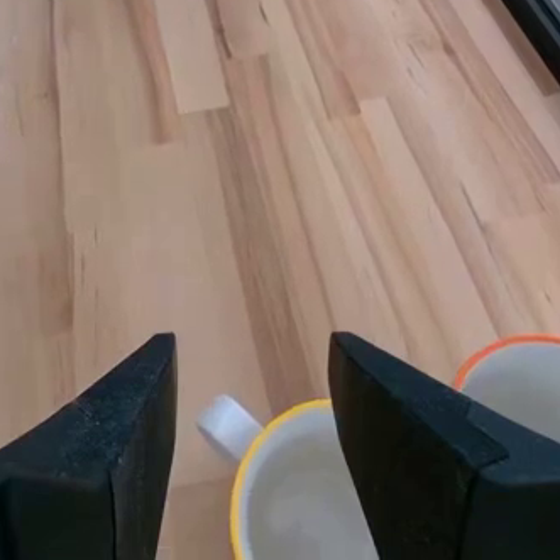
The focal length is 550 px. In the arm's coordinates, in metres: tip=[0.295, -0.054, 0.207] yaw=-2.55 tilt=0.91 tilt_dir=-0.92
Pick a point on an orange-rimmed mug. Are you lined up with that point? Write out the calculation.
Orange-rimmed mug: at (543, 379)
Where the gripper would land if lowered vertically: (256, 465)
Error right in the picture: about 0.124 m
Error up in the picture: about 0.037 m
Picture right, in the arm's axes = (cos(yaw), sin(yaw)) = (cos(-2.55), sin(-2.55)) = (-0.830, -0.558)
Picture up, in the arm's axes = (-sin(yaw), cos(yaw)) = (0.558, -0.830)
Move = error right * picture right + error up * picture up = 0.124 * (-0.830, -0.558) + 0.037 * (0.558, -0.830) = (-0.082, -0.100) m
New position = tip + move = (0.295, -0.054) + (-0.082, -0.100) = (0.213, -0.154) m
Length of the move = sqrt((-0.082)^2 + (-0.100)^2) = 0.129 m
Lined up (within 0.02 m)? 0.129 >= 0.02, so no
